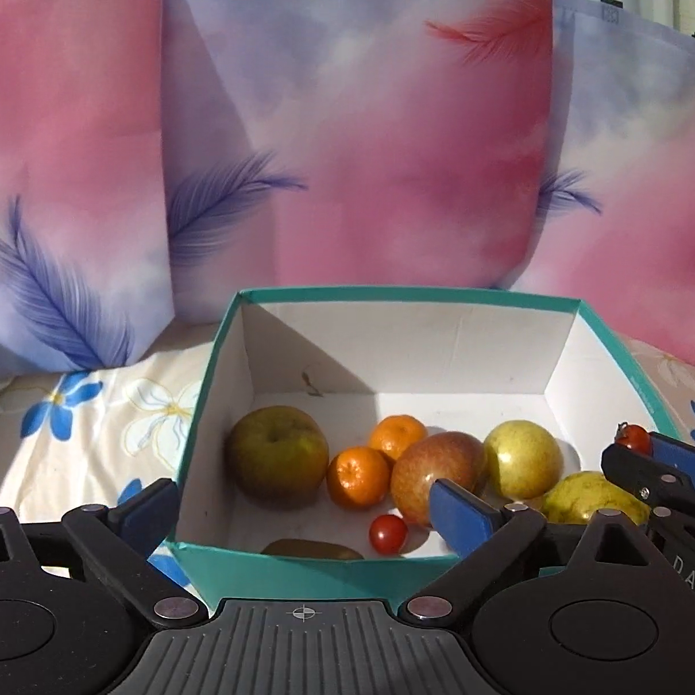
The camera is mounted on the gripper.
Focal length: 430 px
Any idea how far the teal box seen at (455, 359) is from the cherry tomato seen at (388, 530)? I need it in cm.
16.2
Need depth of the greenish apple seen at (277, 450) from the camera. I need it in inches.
10.4
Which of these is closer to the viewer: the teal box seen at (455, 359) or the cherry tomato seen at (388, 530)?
cherry tomato
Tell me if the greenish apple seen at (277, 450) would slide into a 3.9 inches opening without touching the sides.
yes
